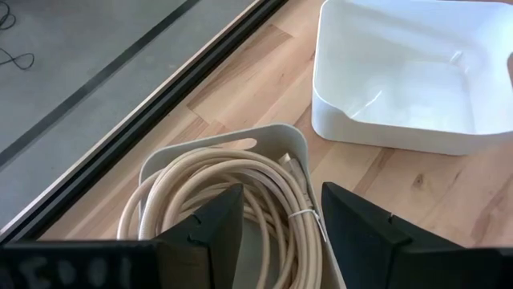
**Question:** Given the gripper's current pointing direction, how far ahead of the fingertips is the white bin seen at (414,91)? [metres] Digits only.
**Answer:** 0.218

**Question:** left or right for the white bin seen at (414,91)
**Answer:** right

